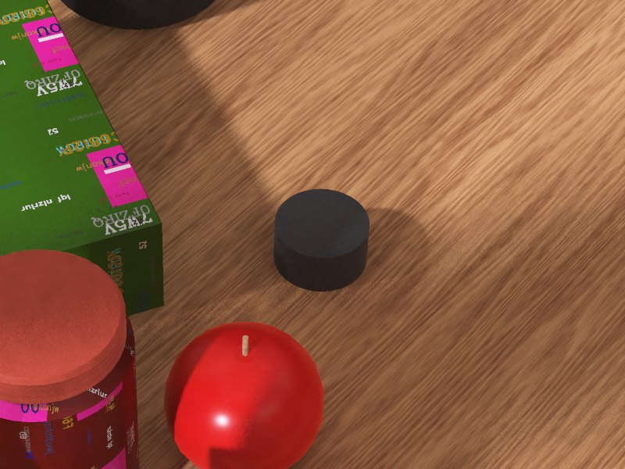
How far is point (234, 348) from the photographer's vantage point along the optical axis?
0.89 m

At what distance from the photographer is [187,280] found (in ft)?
3.28

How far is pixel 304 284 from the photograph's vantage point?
1.00m

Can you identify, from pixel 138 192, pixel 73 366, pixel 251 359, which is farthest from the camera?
pixel 138 192

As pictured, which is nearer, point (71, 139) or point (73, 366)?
point (73, 366)

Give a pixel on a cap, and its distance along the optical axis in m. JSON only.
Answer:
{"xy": [321, 240], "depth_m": 0.989}

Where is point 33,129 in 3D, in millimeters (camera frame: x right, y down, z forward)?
(-127, -48, 985)

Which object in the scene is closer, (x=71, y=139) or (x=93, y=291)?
(x=93, y=291)

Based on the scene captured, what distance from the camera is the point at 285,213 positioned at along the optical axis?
39.38 inches

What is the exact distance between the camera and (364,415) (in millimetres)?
950

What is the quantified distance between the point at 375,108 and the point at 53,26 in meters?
0.17

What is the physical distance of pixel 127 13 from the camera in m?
1.11

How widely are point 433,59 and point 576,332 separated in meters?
0.19

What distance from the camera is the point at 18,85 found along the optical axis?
3.294ft

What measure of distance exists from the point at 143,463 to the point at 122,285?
8.6cm

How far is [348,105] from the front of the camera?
1.08m

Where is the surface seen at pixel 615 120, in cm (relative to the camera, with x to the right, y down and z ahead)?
(15.2, -5.7, 108.4)

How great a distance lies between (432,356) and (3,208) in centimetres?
20.3
